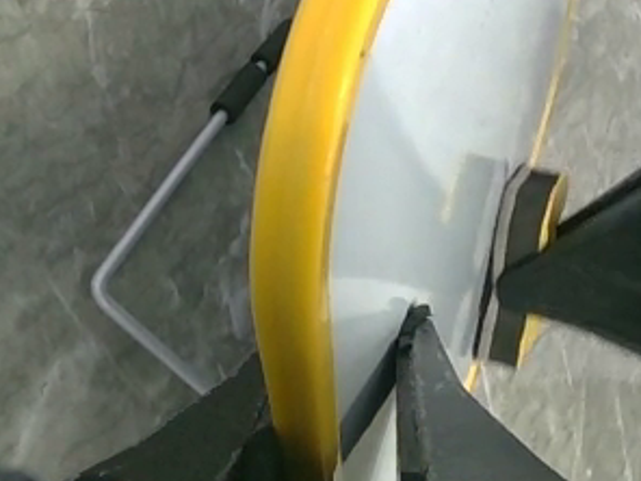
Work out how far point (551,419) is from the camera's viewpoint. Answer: approximately 45.2 cm
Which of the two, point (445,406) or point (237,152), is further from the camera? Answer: point (237,152)
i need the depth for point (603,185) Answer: approximately 52.0 cm
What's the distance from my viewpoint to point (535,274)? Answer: approximately 28.3 cm
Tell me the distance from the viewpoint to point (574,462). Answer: approximately 46.5 cm
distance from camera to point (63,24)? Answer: approximately 28.3 cm
